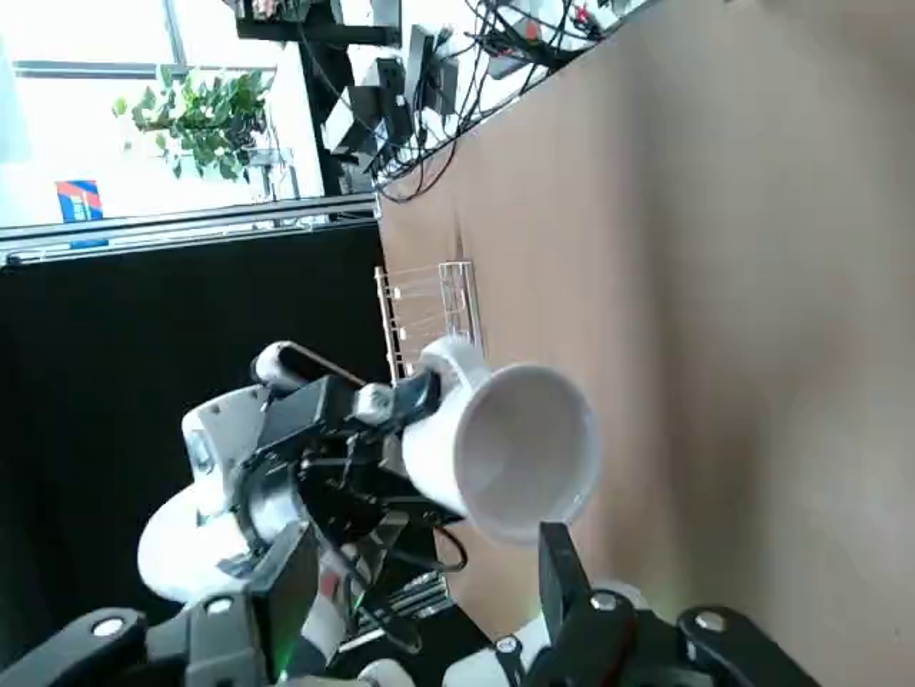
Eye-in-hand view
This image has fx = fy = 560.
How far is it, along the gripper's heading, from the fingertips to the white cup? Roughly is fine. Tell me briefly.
Roughly 5 in.

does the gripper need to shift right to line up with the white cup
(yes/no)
yes

